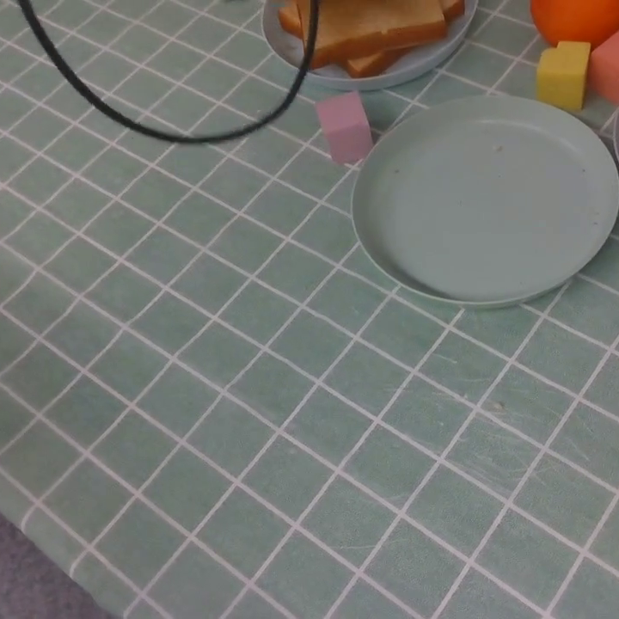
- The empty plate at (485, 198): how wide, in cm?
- That'd be about 18.7 cm.
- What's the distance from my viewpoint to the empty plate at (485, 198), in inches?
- Approximately 22.1 in.
